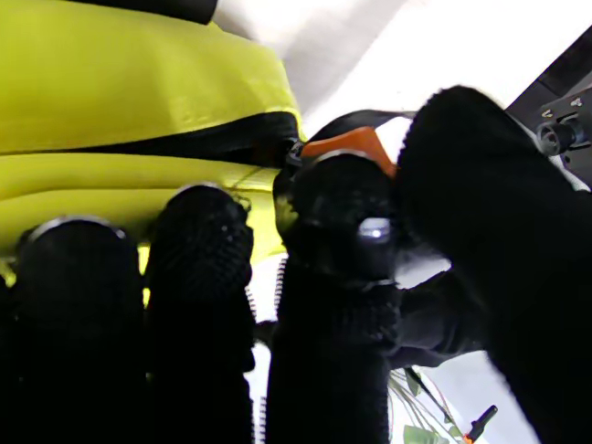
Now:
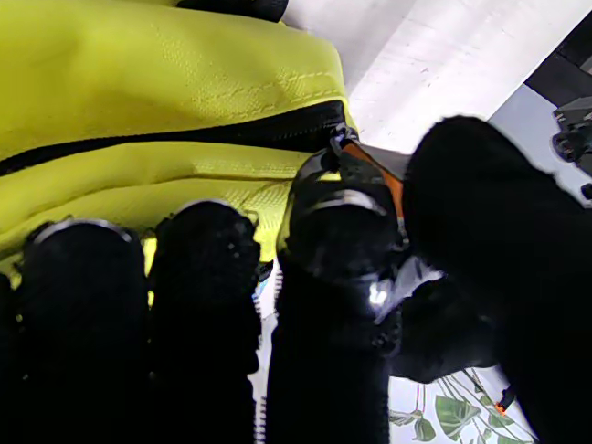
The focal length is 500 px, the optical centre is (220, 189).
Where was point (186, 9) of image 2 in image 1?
[78, 3]
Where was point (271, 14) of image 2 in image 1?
[198, 14]
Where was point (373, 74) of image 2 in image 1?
[333, 93]
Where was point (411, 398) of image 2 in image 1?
hidden
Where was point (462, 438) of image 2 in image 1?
out of view
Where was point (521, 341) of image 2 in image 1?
on the gripper
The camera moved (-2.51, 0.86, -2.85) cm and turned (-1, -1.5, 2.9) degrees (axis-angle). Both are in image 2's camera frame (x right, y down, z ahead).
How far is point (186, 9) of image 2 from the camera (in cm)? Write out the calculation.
Match in image 1: (78, 3)
Lens distortion: small
Without the rotation = (78, 3) rotated by (1, 1.5, -2.9) degrees = (82, 2)
Parallax in x = 82 − 186 = -104 px
Pixels from centre = 82 − 220 = -138 px
Depth = (focal length × move right − pixels from centre × move ahead) / parallax = (500 × (-2.51) − (-138) × (-2.85)) / (-104) = (-1255 − 393.3) / (-104) = -1648.3 / (-104) = 15.8 cm
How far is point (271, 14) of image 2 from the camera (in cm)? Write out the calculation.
Match in image 1: (198, 14)
Lens distortion: small
Without the rotation = (198, 14) rotated by (1, 1.5, -2.9) degrees = (202, 5)
Parallax in x = 202 − 271 = -69 px
Pixels from centre = 202 − 220 = -18 px
Depth = (focal length × move right − pixels from centre × move ahead) / parallax = (500 × (-2.51) − (-18) × (-2.85)) / (-69) = (-1255 − 51.3) / (-69) = -1306.3 / (-69) = 18.9 cm
